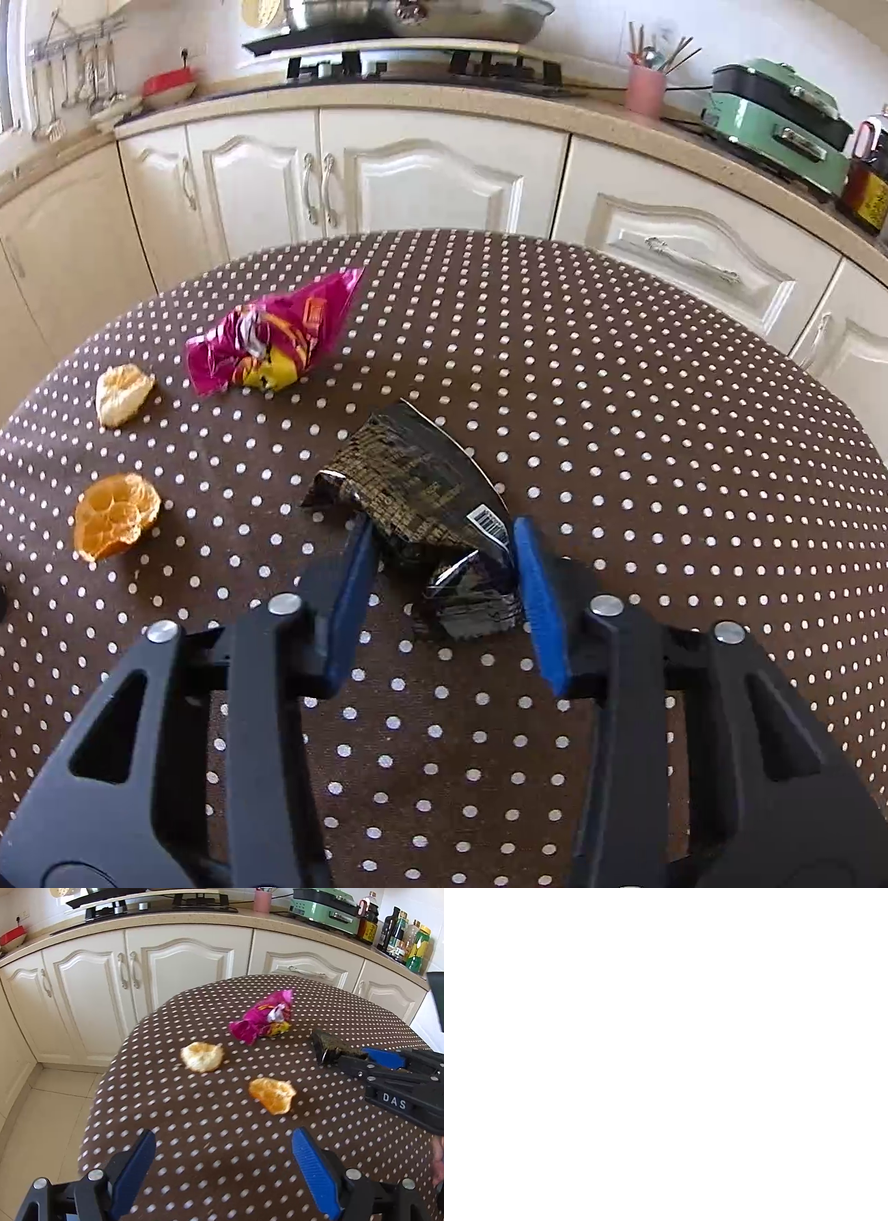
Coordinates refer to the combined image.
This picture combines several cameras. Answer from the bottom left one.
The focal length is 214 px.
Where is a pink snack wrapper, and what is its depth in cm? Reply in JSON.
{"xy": [263, 1015], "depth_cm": 20.8}
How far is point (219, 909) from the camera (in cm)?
56.8
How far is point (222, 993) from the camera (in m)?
0.29
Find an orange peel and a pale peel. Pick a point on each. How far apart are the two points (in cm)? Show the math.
Orange peel: pixel (272, 1095), depth ≈ 16.8 cm
Pale peel: pixel (202, 1057), depth ≈ 18.8 cm
Offset in the image plane ≈ 6.6 cm
Depth offset = 18.8 − 16.8 = 2.0 cm
Distance = √(offset in the image plane² + depth offset²) = √(6.6² + 2.0²) = 6.9 cm
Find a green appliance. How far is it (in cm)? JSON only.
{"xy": [325, 909], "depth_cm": 53.1}
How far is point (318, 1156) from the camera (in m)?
0.09
